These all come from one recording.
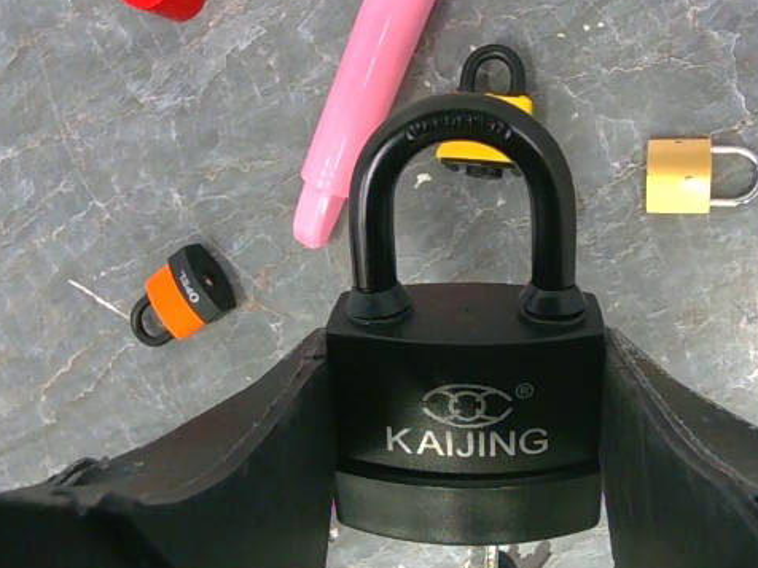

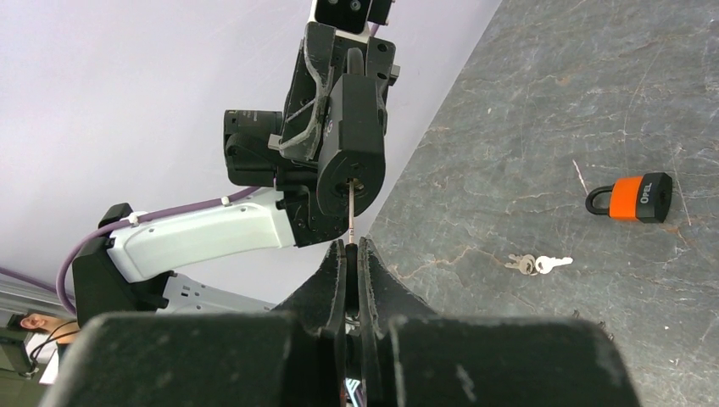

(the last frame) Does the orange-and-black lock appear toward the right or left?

right

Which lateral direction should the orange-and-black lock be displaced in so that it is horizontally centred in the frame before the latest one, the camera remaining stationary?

right

